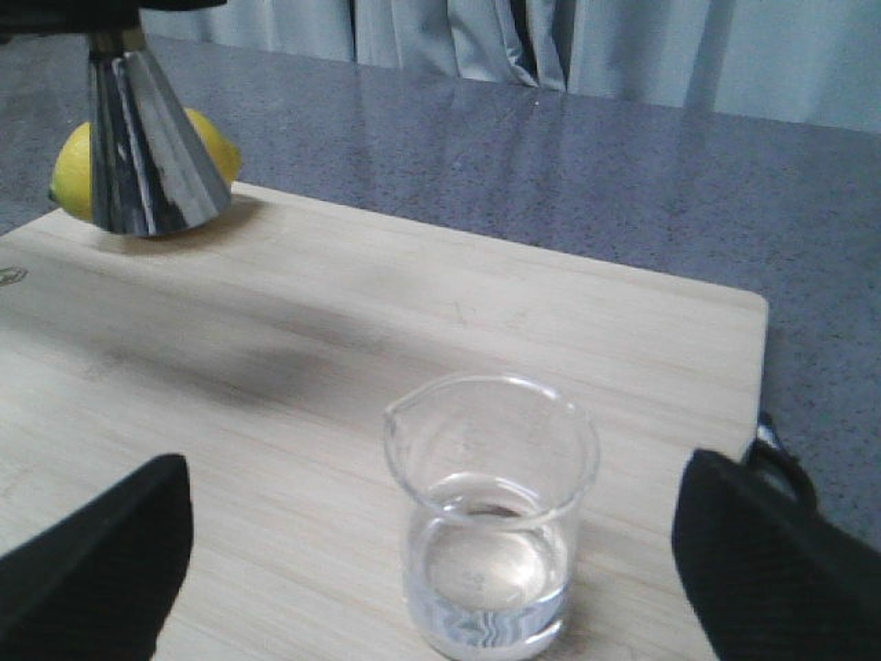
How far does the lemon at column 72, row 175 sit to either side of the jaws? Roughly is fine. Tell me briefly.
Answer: Maybe 175 mm to the left.
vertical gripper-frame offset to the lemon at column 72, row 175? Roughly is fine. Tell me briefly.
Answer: Jog 20 mm up.
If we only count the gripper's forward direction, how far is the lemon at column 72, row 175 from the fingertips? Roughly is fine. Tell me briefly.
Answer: About 230 mm.
